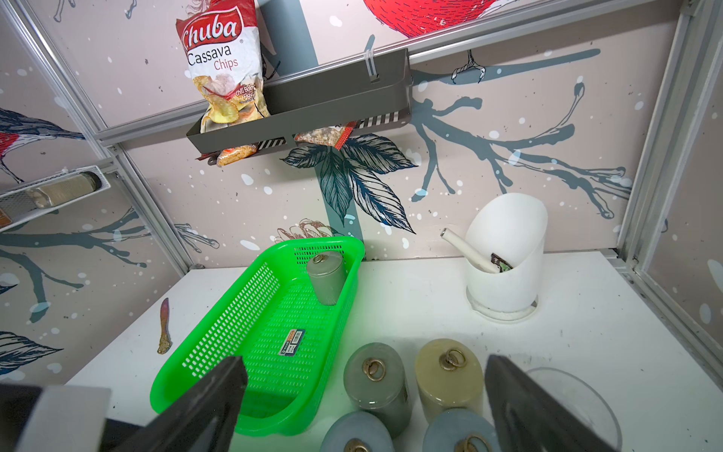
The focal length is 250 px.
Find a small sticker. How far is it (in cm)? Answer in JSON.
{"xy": [295, 335], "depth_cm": 50.7}
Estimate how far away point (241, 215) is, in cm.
74.8
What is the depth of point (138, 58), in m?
0.570
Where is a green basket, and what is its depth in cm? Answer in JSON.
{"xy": [269, 303], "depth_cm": 59.0}
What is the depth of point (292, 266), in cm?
64.7
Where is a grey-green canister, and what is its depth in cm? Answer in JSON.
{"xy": [375, 379], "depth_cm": 30.6}
